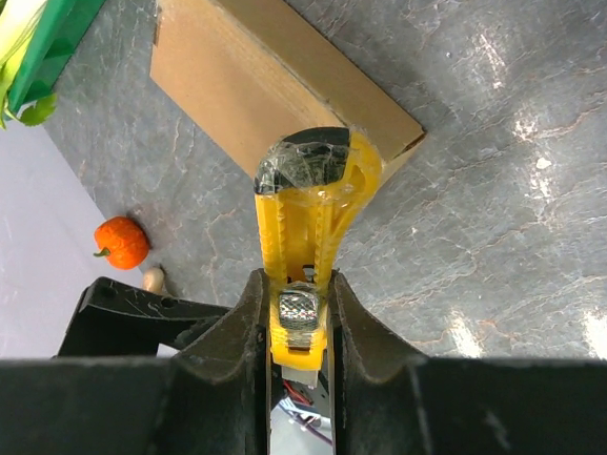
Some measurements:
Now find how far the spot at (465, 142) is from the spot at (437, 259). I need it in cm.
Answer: 9.2 cm.
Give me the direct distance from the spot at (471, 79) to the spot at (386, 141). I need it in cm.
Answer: 5.7 cm.
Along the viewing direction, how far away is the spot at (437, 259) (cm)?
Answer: 29.8 cm.
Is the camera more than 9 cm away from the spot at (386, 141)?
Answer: Yes.
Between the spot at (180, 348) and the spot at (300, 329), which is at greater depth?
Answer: The spot at (180, 348).
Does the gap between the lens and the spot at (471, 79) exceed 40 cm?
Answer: No.
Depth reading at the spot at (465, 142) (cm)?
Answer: 24.2 cm.
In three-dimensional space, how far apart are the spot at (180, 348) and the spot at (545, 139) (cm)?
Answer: 23.2 cm.
